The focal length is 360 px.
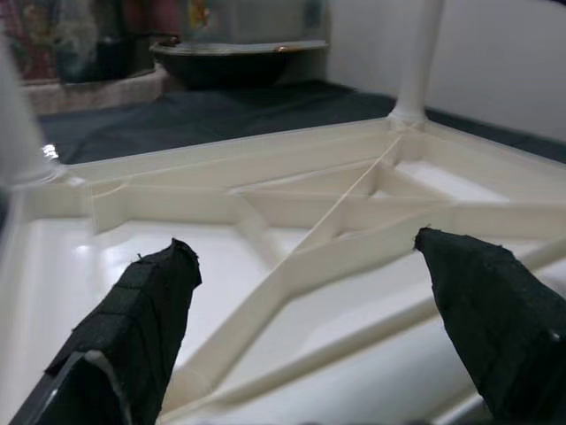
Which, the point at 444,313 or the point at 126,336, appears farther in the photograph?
the point at 444,313

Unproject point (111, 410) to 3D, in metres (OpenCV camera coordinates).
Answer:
(-0.030, 0.034, 0.061)

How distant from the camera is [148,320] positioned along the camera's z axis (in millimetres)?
70

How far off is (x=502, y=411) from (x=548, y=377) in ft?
0.04

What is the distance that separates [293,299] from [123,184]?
168 millimetres

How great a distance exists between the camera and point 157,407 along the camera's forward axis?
75 millimetres

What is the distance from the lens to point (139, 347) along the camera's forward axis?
6.6cm

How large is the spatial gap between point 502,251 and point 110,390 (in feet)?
0.28

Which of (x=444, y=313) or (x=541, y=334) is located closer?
(x=541, y=334)

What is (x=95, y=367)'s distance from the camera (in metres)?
0.06

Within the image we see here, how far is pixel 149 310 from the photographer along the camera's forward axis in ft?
0.23

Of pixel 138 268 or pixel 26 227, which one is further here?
pixel 26 227

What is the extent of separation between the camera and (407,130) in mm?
477

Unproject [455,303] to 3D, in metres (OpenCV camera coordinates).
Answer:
(0.041, 0.022, 0.085)

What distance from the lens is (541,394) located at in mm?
62

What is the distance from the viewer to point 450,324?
0.09 metres

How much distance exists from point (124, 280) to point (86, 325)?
0.042 feet
